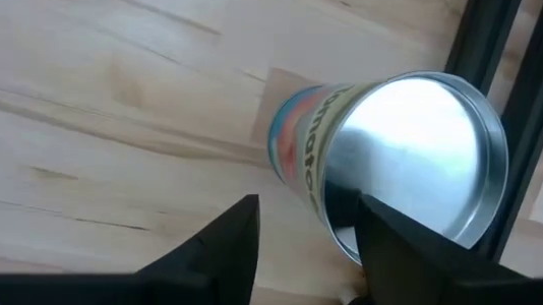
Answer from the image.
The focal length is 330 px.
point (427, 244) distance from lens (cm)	7.0
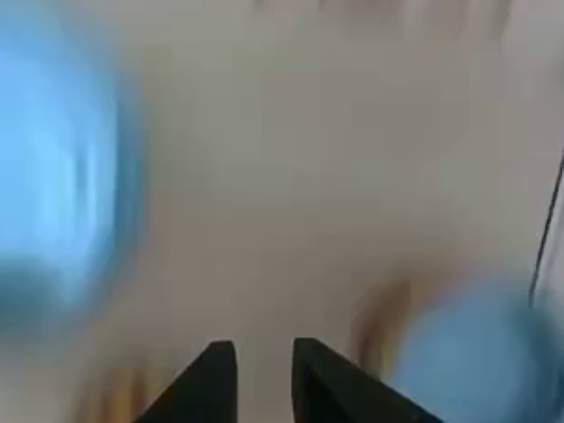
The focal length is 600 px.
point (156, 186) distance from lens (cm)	18.9
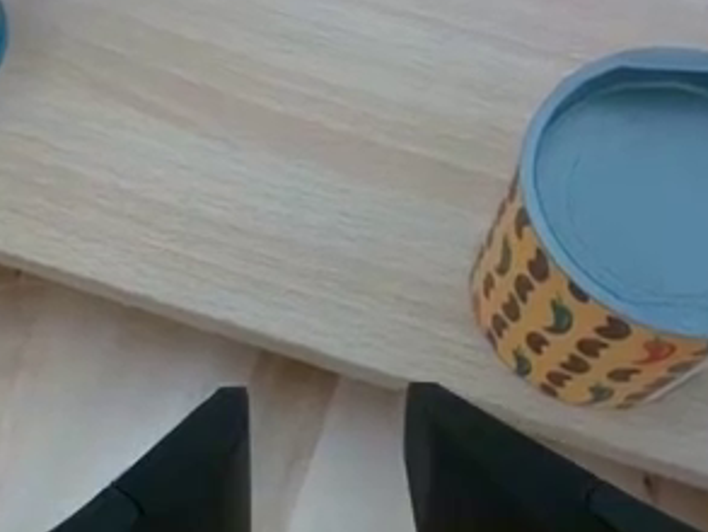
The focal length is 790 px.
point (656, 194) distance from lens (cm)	17.1
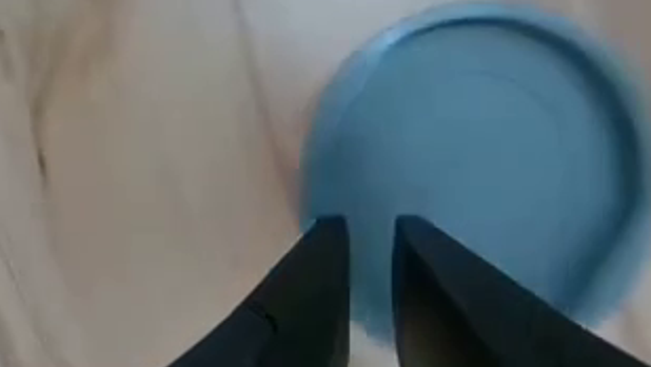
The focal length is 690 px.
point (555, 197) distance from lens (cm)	15.4
